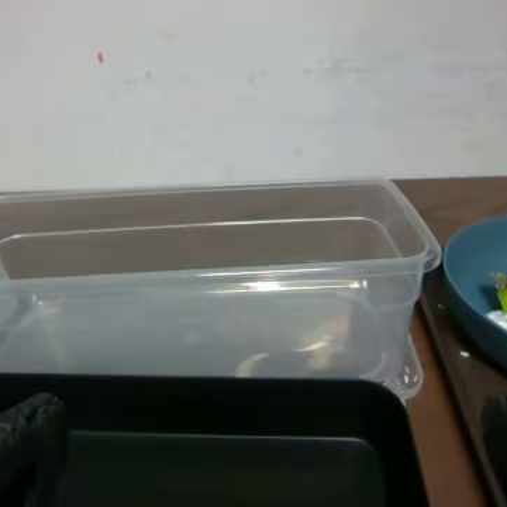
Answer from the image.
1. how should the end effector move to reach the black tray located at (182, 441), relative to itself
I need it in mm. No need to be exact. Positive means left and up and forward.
55, -154, 130
